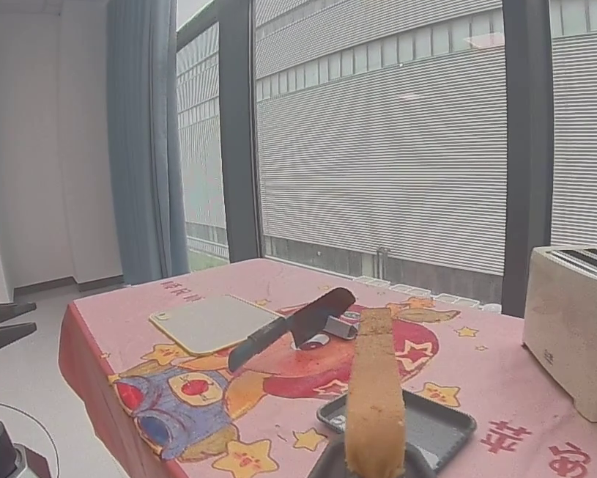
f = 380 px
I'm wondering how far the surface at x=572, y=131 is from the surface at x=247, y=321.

0.90 m.

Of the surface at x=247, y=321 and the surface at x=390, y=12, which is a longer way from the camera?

The surface at x=390, y=12.

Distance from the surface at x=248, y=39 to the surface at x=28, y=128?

2.79 m.

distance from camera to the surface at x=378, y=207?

1.44 m.

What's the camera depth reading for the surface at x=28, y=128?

3.38 m.

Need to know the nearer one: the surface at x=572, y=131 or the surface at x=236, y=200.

The surface at x=572, y=131.

